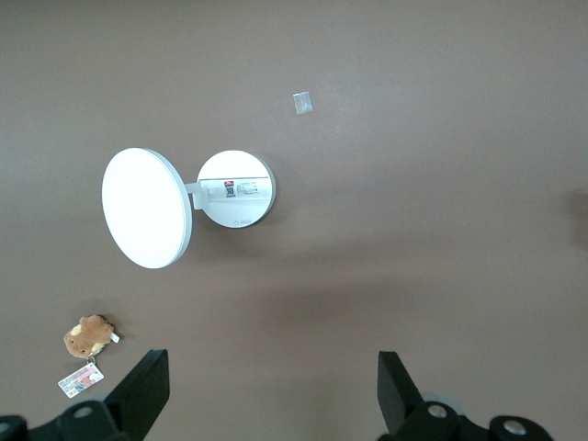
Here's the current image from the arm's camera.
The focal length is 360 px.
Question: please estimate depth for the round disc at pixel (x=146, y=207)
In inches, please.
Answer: 13.3

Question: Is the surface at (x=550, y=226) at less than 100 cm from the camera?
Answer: yes

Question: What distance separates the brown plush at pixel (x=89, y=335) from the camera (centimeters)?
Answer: 60.4

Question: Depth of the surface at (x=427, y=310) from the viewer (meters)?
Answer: 0.570

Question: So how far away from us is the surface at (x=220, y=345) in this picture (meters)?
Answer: 0.616

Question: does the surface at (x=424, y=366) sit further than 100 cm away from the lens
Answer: no

